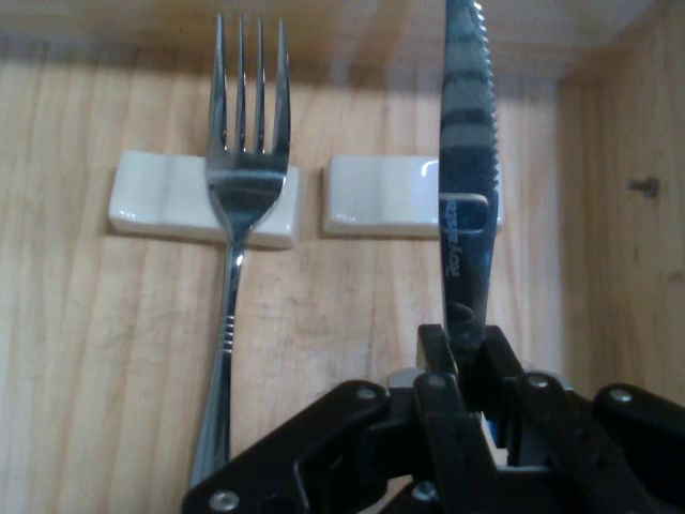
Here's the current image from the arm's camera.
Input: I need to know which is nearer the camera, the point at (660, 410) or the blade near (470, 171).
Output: Going with the point at (660, 410).
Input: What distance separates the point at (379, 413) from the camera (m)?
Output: Estimated at 0.132 m.
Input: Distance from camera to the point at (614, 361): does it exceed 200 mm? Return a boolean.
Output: true
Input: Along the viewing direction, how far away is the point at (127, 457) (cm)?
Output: 25.4 cm from the camera.
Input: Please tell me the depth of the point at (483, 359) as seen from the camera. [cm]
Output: Roughly 16.6 cm from the viewpoint.
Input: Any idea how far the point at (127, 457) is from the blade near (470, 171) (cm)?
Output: It's about 17.6 cm.
